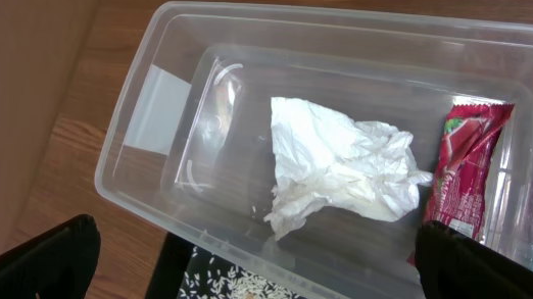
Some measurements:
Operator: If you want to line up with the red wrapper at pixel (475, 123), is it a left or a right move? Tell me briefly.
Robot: From what I can see, right.
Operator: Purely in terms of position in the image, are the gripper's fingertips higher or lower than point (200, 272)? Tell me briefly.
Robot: In the image, the gripper's fingertips appear higher than point (200, 272).
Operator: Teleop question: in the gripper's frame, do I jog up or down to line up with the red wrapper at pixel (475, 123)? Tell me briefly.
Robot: Go down.
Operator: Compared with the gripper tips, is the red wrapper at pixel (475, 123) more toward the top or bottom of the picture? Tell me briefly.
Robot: The red wrapper at pixel (475, 123) is nearer the top of the picture than the gripper tips.
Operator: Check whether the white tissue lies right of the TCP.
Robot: Yes
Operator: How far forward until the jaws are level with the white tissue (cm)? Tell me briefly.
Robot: The white tissue: 15.4cm.
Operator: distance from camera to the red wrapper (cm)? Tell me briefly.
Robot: That's 25.3cm.
